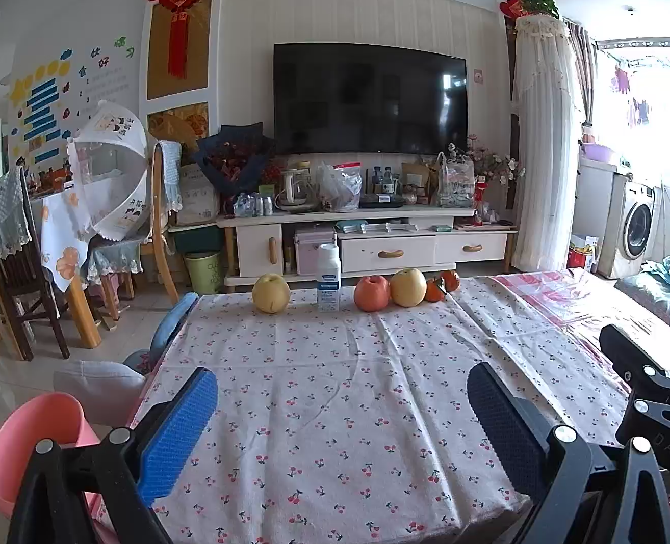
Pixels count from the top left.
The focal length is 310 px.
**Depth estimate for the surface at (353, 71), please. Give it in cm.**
156.4 cm

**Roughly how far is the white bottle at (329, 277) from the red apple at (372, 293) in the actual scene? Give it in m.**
0.092 m

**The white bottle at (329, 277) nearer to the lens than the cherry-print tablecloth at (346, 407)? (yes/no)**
no

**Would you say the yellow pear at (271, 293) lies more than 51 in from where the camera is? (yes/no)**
no

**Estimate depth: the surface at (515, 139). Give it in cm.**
182.2 cm

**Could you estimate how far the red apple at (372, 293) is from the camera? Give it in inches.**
24.4 in

